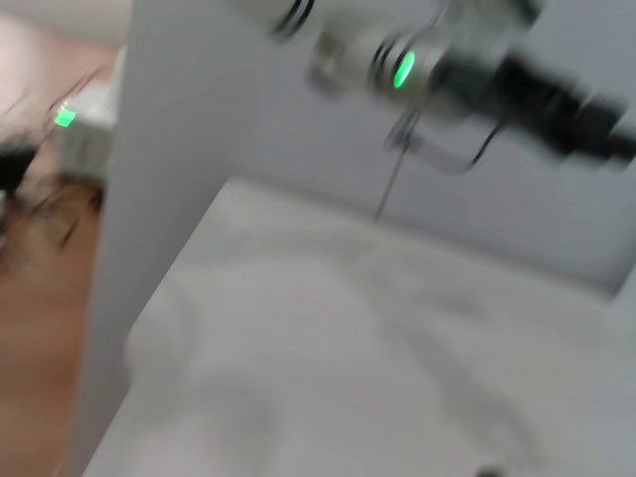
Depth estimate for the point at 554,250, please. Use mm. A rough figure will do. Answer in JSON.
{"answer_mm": 849}
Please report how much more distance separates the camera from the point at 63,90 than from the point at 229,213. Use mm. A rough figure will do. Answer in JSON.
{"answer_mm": 2012}
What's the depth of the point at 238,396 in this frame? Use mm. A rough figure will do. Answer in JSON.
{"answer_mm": 485}
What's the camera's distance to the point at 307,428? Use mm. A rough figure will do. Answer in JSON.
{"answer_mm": 479}
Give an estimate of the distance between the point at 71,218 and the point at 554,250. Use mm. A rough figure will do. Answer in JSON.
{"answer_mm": 1658}
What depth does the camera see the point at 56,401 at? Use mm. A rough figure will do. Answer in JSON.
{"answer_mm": 1386}
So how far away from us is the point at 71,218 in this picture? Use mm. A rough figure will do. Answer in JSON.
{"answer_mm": 2022}
